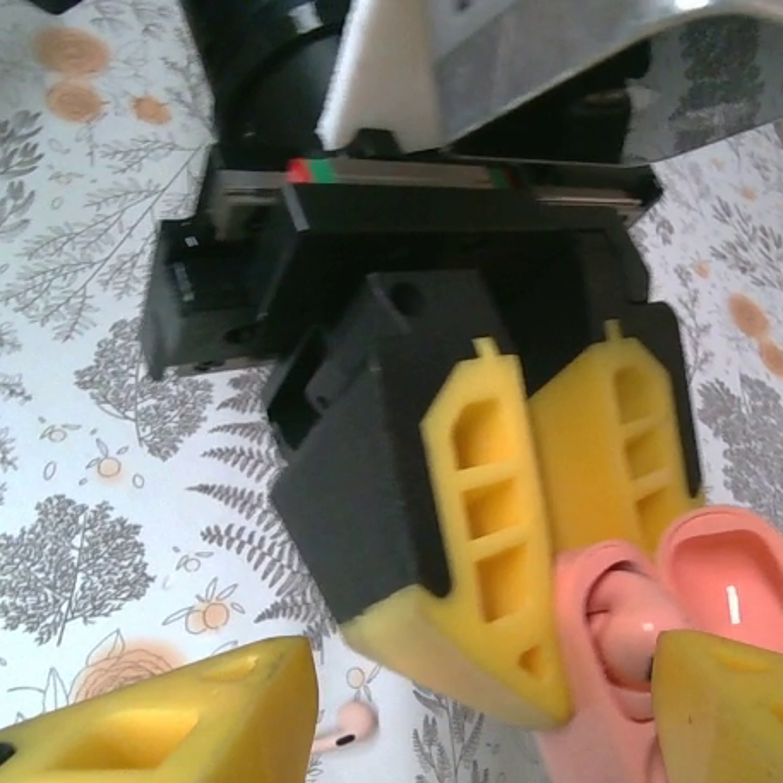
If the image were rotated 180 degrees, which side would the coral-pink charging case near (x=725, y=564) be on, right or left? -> Left
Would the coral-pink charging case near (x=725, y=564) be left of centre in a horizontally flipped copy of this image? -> Yes
